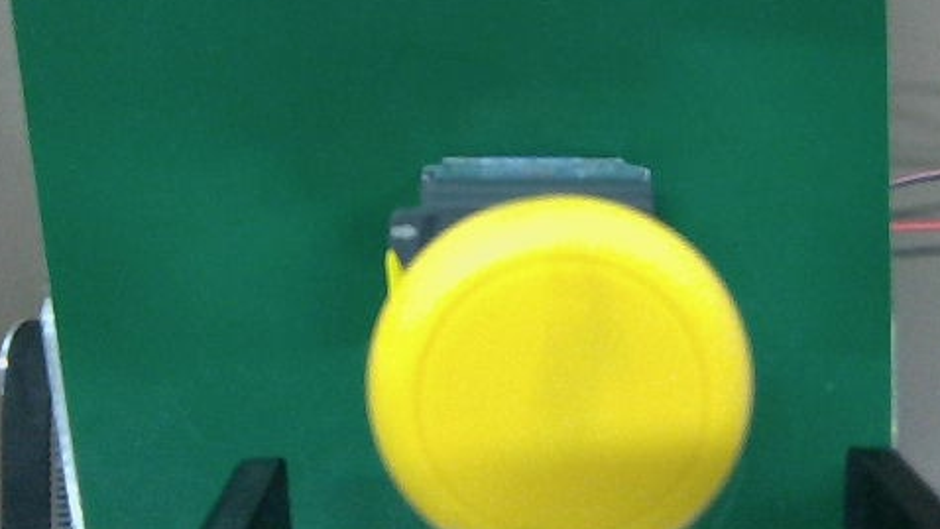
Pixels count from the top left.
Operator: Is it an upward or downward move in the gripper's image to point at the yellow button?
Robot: Up
